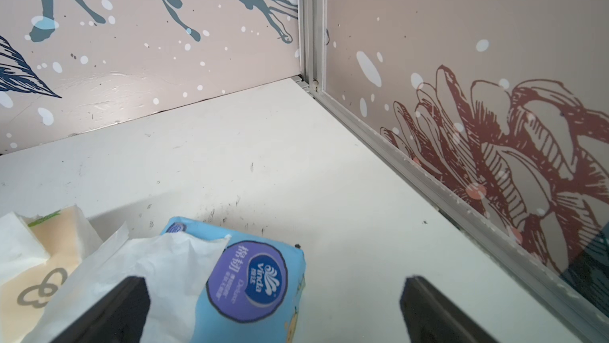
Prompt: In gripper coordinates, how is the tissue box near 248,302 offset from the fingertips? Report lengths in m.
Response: left 0.01, then down 0.05, then forward 0.03

